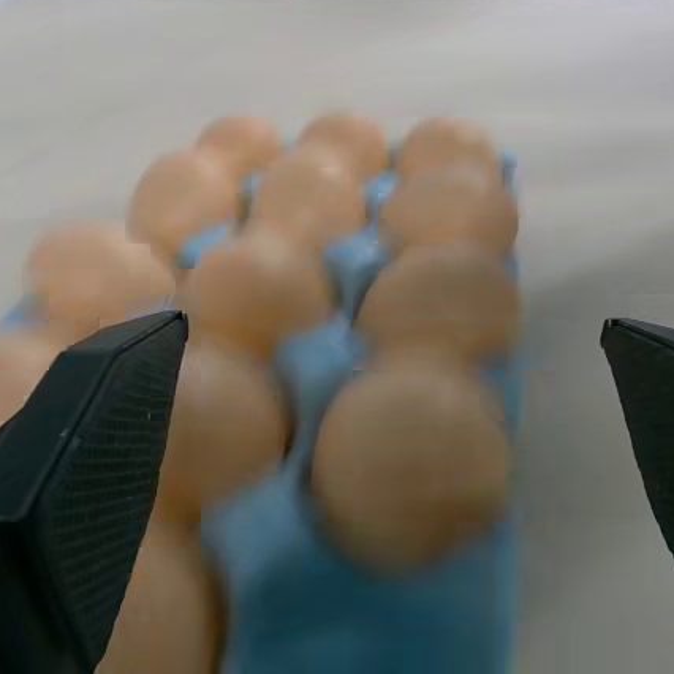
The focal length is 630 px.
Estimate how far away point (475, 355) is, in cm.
14.6
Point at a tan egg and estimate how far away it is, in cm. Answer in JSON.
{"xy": [410, 469], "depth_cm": 11.2}
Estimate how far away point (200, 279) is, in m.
0.171
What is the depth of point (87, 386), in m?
0.070
